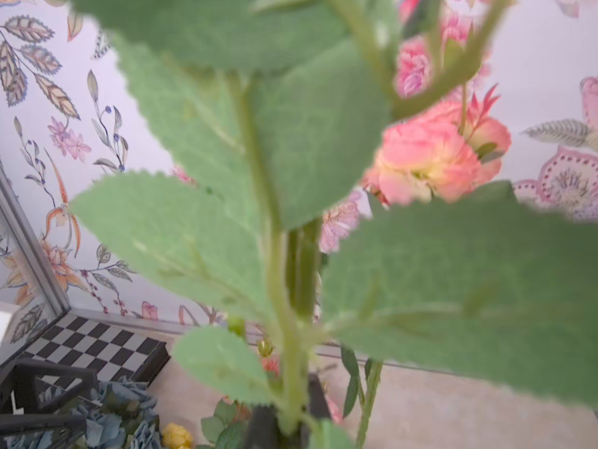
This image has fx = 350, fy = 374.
The surface at (x=518, y=99) sits 0.450 meters from the camera.
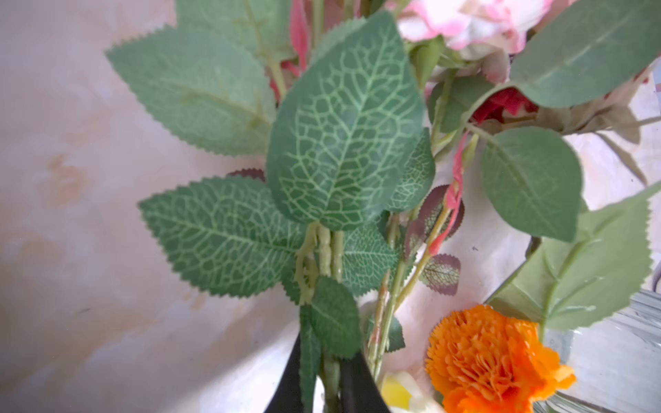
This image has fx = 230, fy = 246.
The surface at (x=63, y=48) sits 0.076 meters from the camera.
